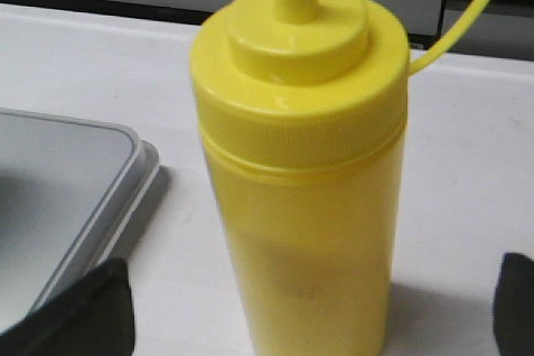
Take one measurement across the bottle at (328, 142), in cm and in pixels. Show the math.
True size ≈ 5.6 cm
Edges: (202, 139), (402, 144)
Size in pixels = √((402 − 202)² + (144 − 139)²) = 200 px
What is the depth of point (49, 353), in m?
0.08
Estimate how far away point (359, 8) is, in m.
0.14
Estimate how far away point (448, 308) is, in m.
0.27
